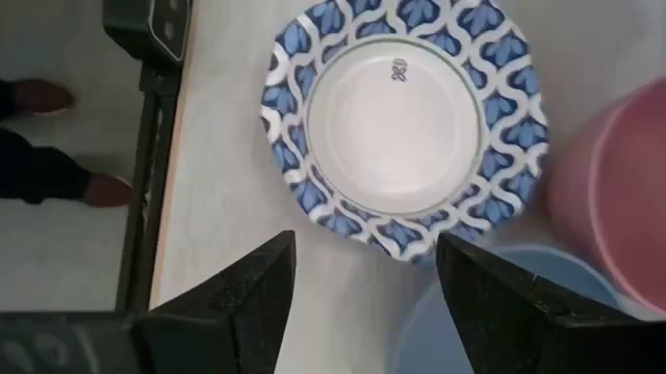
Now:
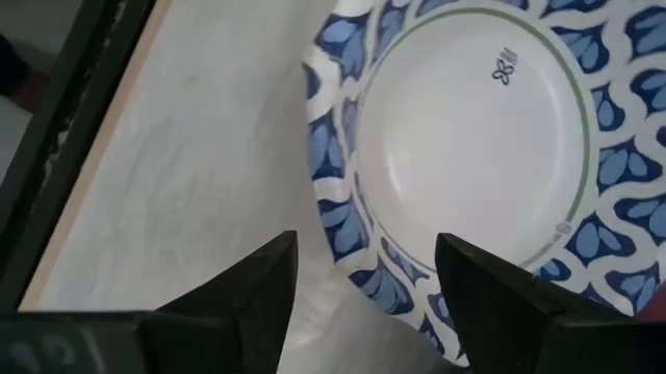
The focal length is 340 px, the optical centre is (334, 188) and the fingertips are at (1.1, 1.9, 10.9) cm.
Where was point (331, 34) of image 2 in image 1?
[268, 96]
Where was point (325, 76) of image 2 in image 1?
[271, 119]
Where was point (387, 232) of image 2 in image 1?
[346, 196]
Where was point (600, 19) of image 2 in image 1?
[442, 23]
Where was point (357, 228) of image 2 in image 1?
[315, 193]
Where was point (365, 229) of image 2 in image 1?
[324, 194]
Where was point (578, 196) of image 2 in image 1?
[478, 139]
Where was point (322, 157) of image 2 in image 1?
[283, 161]
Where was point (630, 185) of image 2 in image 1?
[504, 119]
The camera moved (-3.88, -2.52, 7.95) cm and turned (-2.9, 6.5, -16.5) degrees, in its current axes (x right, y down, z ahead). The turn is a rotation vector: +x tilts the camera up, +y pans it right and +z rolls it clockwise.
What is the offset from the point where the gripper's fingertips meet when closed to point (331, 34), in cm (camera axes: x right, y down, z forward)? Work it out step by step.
Match in image 1: (268, 96)
Lens distortion: small
With the camera's turn undone = (268, 96) rotated by (2.9, -6.5, 16.5) degrees = (259, 54)
Disparity in x = 259 - 331 = -72 px
Pixels from centre = 259 - 334 = -75 px
Depth = (focal length × move right - pixels from centre × move ahead) / disparity = (340 × (-3.88) - (-75) × 7.95) / (-72) = (-1319.2 - (-596.25)) / (-72) = -722.95 / (-72) = 10.0 cm
Right of the camera = (x - centre x) × depth / focal length = (331 - 334) × 10.0 / 340 = -0.1 cm
Down from the camera = (y - centre y) × depth / focal length = (34 - 188) × 10.0 / 340 = -4.5 cm
Offset = (right, down, depth) - fingertips = (-0.1, -4.5, 10.0) - (1.1, 1.9, 10.9) = (-1.2, -6.4, -0.9) cm
If I closed now, would that point be between the fingertips? no
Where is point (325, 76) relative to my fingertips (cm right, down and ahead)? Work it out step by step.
Match in image 1: (271, 119)
Lens distortion: small
With the camera's turn undone = (271, 119) rotated by (2.9, -6.5, 16.5) degrees = (255, 78)
Disparity in x = 255 - 325 = -70 px
Pixels from centre = 255 - 334 = -79 px
Depth = (focal length × move right - pixels from centre × move ahead) / disparity = (340 × (-3.88) - (-79) × 7.95) / (-70) = (-1319.2 - (-628.05)) / (-70) = -691.15 / (-70) = 9.9 cm
Right of the camera = (x - centre x) × depth / focal length = (325 - 334) × 9.9 / 340 = -0.3 cm
Down from the camera = (y - centre y) × depth / focal length = (76 - 188) × 9.9 / 340 = -3.3 cm
Offset = (right, down, depth) - fingertips = (-0.3, -3.3, 9.9) - (1.1, 1.9, 10.9) = (-1.4, -5.2, -1.0) cm
If I closed now, would that point be between the fingertips? no
